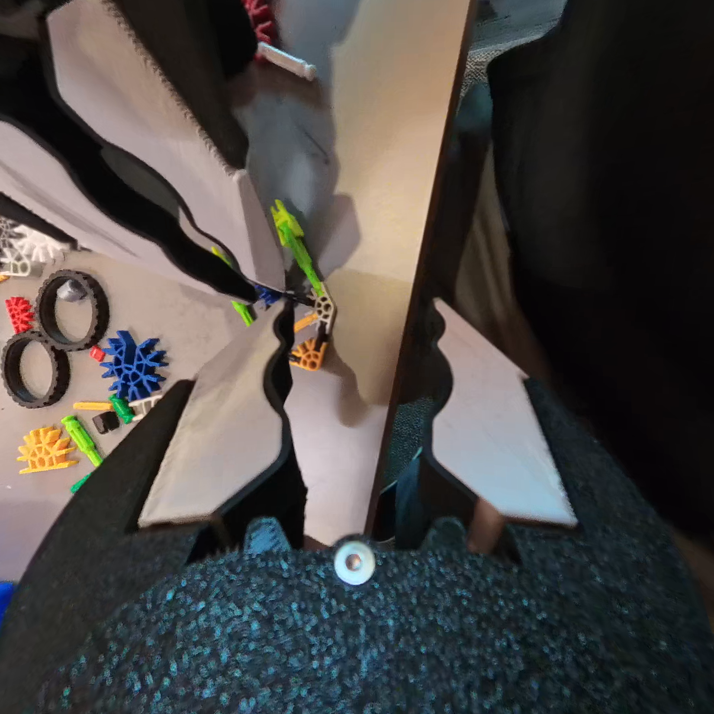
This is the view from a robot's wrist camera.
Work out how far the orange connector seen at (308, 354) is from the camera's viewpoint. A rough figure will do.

Approximately 16 centimeters.

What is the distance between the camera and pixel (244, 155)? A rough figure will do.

Approximately 10 centimeters.

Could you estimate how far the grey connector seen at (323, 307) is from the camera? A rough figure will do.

Close to 16 centimeters.

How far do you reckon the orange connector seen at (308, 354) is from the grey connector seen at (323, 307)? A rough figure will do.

That's roughly 2 centimeters.

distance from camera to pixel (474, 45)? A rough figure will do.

I'd estimate 65 centimeters.

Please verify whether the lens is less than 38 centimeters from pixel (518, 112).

Yes

